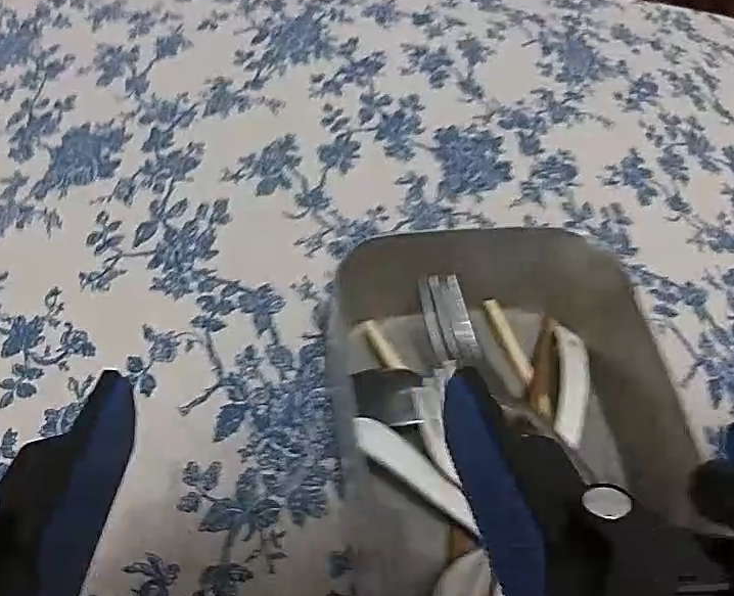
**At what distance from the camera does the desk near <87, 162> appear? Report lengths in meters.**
0.330 m.

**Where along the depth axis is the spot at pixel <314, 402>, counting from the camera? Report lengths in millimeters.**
256 mm.

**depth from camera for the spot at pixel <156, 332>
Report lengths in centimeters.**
26.7 cm.

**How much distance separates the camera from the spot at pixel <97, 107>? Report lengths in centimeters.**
36.4 cm.

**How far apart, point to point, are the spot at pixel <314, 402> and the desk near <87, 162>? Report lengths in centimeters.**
19.8 cm.

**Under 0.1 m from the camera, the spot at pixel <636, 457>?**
Nope.

